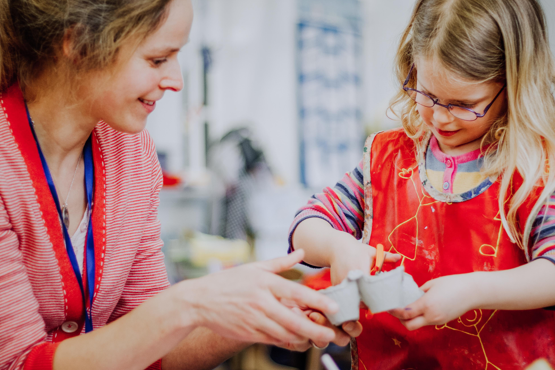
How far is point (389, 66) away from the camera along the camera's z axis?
1528 mm

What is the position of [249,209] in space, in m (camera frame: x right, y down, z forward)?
(-0.21, 0.19, 4.45)

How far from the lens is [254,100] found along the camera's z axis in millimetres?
5745

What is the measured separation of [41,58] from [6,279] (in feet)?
1.40

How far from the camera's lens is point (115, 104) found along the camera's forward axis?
1.07 meters

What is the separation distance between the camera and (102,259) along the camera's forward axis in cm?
116

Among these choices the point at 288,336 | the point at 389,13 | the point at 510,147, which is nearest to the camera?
the point at 288,336

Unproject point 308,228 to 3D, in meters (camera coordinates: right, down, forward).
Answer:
(0.07, 0.09, 1.21)

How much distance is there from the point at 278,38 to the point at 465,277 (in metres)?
5.07

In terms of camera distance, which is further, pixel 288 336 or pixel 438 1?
pixel 438 1

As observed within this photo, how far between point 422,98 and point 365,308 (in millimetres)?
429

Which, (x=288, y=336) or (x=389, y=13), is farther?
(x=389, y=13)

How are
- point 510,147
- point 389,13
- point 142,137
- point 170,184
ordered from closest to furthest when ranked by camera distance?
point 510,147, point 142,137, point 170,184, point 389,13

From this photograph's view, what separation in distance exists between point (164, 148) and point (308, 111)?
166cm

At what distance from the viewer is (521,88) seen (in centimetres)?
110

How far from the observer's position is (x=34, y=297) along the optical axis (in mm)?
1019

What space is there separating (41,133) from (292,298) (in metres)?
0.64

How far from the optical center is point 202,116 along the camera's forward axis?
5.50m

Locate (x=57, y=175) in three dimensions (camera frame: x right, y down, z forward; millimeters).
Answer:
(-458, -19, 1215)

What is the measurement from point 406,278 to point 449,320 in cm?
14

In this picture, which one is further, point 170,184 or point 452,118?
point 170,184

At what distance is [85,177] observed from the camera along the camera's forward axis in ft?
4.04

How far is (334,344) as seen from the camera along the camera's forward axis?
12.0 feet
